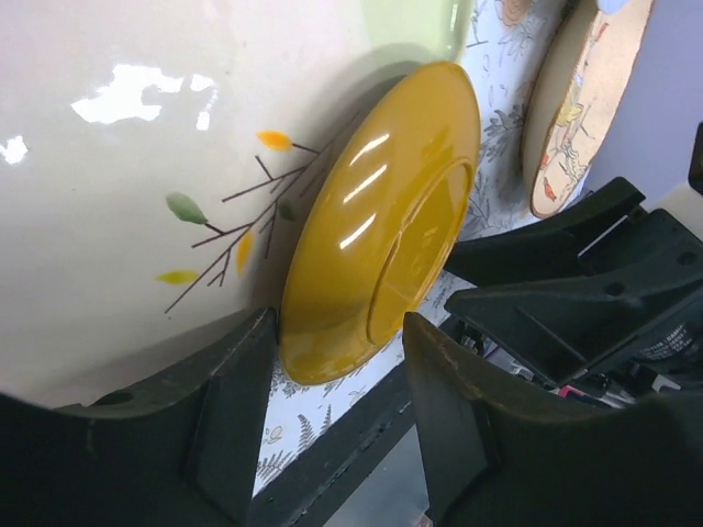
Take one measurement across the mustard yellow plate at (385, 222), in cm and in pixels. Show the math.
True size: about 13.4 cm
Opposite edges: (308, 383), (458, 66)
Apparent size = sqrt((458 - 308)^2 + (383 - 66)^2) = 351 px
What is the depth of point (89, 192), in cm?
9.3
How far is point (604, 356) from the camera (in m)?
0.224
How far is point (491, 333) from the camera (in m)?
0.237
